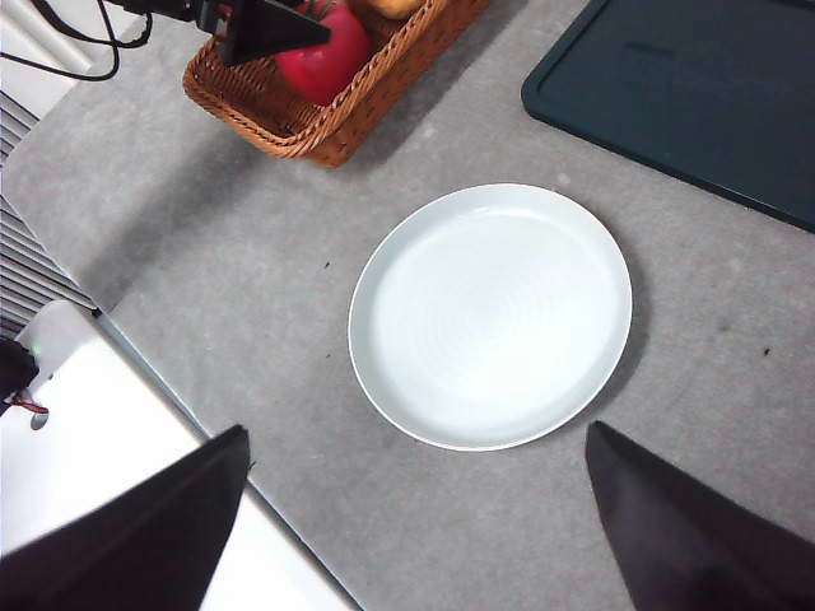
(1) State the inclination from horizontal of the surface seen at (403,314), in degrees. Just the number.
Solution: 1
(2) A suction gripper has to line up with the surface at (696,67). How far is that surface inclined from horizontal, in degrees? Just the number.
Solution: 1
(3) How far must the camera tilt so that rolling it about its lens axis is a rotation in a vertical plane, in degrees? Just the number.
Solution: 57
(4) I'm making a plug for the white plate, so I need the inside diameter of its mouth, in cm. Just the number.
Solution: 18
